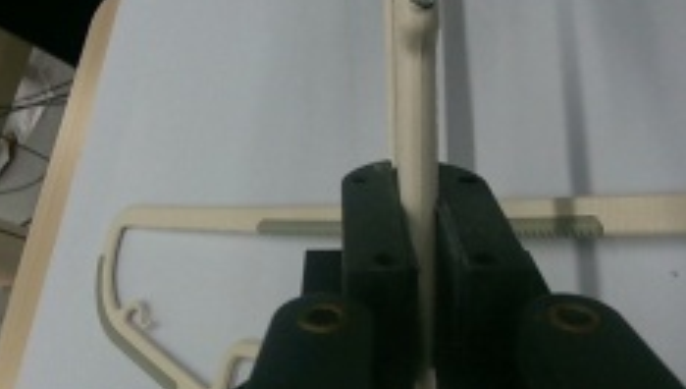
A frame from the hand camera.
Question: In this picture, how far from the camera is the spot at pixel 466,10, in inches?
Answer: 10.2

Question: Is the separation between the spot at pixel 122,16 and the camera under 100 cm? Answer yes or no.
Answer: Yes

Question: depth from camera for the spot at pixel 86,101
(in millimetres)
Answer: 520

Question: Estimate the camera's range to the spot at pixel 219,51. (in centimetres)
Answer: 37.4

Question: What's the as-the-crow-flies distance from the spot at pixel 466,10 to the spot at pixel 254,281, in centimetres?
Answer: 14.7

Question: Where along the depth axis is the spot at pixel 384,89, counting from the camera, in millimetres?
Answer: 273

